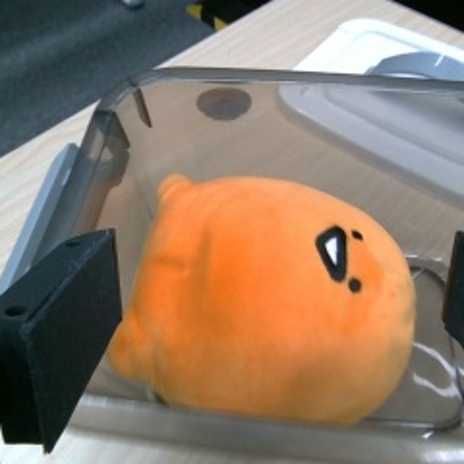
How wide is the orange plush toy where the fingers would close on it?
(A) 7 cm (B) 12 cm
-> B
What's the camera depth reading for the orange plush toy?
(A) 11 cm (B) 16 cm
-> B
